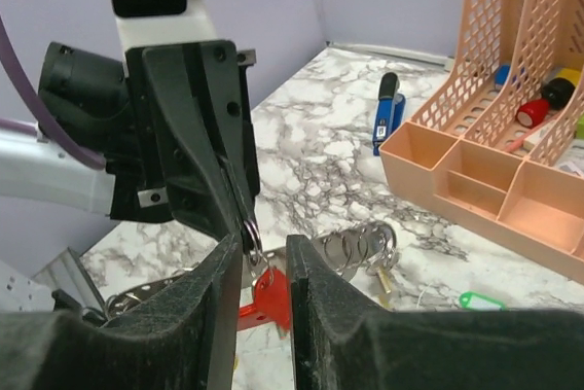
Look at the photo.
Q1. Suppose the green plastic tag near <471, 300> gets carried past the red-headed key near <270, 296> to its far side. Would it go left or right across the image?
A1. left

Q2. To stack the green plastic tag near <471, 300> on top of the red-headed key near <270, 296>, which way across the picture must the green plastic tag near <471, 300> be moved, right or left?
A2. left

